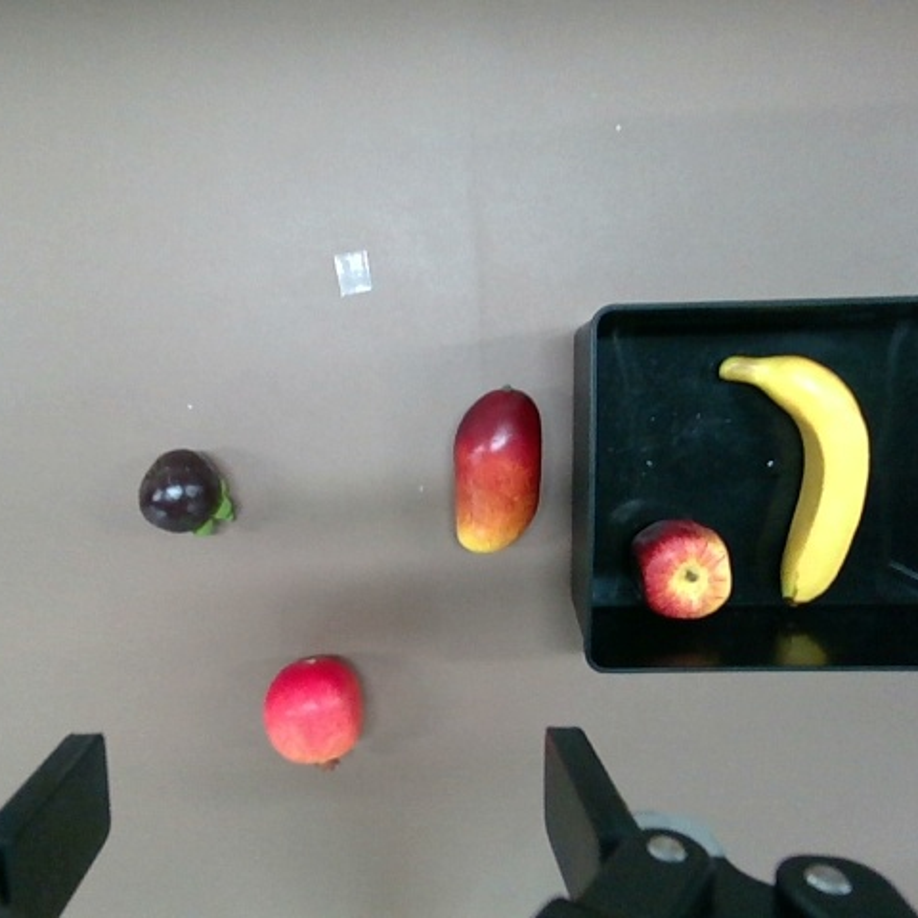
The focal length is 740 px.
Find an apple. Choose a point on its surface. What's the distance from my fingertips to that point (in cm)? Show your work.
Where the fingertips would meet: at (330, 747), depth ~ 16.4 cm
Apple: at (681, 568), depth ~ 51.1 cm
Ahead = object depth - fingertip depth = 51.1 - 16.4 = 34.7 cm
Right of the fingertips ~ 22.1 cm
Down from the fingertips ~ 0.8 cm
Distance = sqrt(ahead**2 + right**2 + down**2) = sqrt(34.7**2 + 22.1**2 + 0.8**2) = 41.1 cm
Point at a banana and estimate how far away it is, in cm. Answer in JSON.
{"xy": [823, 471], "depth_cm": 52.0}
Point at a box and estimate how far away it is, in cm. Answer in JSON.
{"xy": [656, 410], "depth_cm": 55.6}
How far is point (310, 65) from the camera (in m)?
0.526
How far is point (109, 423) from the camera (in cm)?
58.2
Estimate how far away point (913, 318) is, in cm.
52.9
